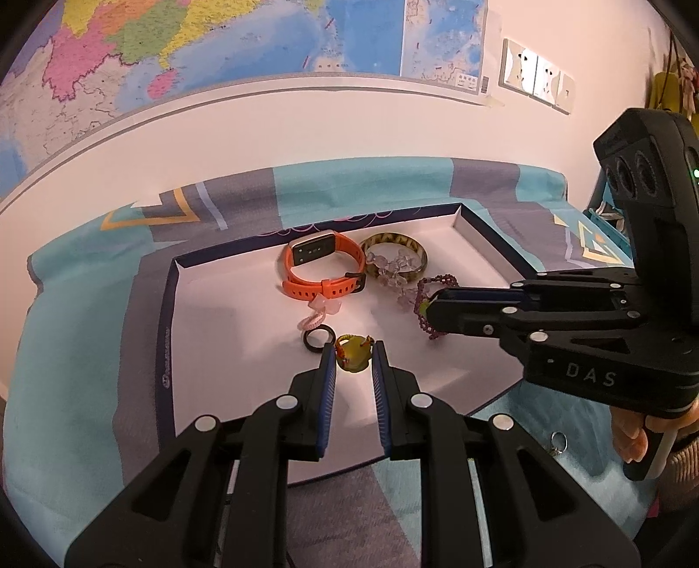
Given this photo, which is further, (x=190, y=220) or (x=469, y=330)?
(x=190, y=220)

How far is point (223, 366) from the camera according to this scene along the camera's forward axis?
0.526 feet

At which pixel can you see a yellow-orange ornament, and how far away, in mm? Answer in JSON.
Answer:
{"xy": [352, 352], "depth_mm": 123}

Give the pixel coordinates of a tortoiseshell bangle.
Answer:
(396, 258)

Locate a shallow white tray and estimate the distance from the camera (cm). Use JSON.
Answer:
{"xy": [210, 358], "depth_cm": 16.2}

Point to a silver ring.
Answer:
(558, 442)

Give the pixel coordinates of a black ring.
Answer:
(318, 340)

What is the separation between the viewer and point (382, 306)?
20.5 centimetres

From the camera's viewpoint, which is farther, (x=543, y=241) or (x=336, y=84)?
(x=543, y=241)

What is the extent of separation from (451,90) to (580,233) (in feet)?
1.016

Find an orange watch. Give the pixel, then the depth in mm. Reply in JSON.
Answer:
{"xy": [323, 266], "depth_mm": 233}

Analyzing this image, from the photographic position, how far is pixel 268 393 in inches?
5.95

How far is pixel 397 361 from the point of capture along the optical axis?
173 mm

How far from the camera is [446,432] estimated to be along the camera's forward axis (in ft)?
0.205

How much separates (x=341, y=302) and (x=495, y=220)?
0.240 meters

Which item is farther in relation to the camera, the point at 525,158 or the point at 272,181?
the point at 525,158

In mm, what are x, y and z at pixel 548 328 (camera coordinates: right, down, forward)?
(80, 19, 86)

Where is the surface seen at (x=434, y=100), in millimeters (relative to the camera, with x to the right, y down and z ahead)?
(112, -245, 290)

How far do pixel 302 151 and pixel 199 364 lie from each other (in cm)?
25.7

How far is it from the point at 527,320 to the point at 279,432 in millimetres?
100

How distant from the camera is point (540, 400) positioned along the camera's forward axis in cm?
14.9

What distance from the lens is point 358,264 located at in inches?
9.21

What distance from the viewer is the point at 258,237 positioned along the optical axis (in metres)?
0.216
